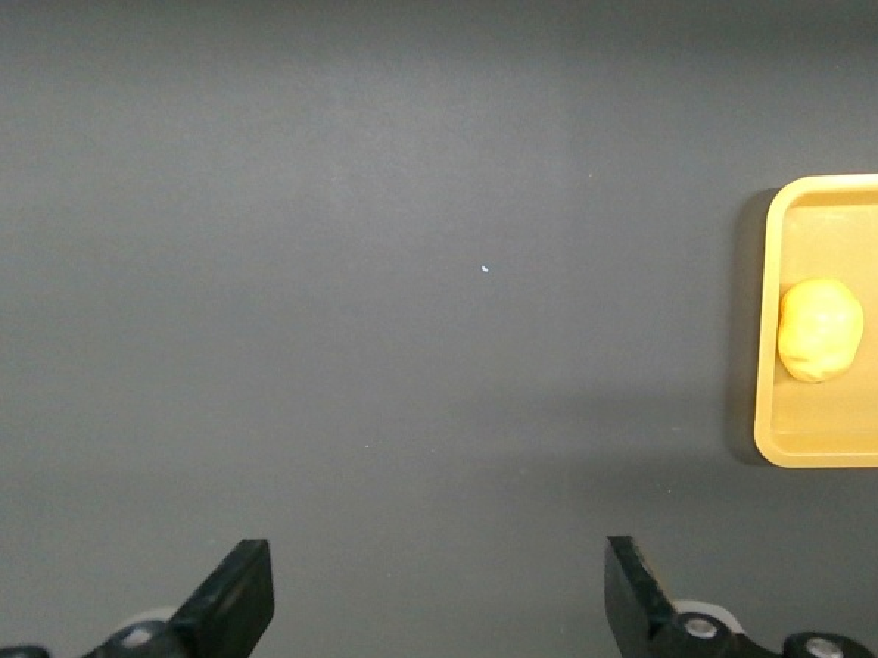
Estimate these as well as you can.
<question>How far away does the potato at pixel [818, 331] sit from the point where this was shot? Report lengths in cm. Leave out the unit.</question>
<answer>48.1</answer>
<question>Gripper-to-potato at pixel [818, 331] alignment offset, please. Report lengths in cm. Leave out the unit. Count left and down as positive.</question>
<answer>-30.0, -5.8</answer>
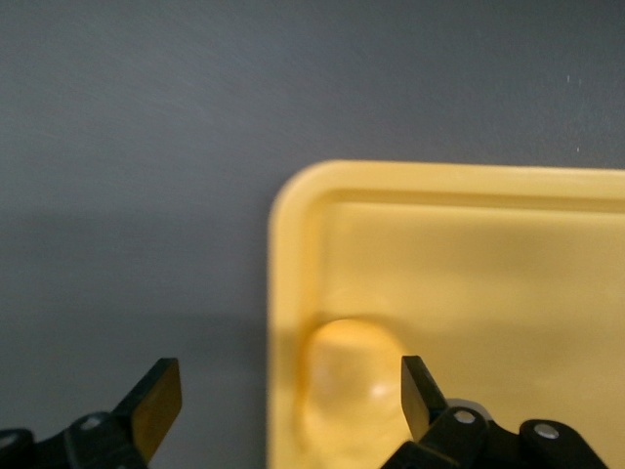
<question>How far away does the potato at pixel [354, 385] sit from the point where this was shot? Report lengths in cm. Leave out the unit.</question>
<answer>19.3</answer>
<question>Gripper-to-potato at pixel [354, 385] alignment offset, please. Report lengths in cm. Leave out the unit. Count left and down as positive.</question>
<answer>-3.0, 1.5</answer>
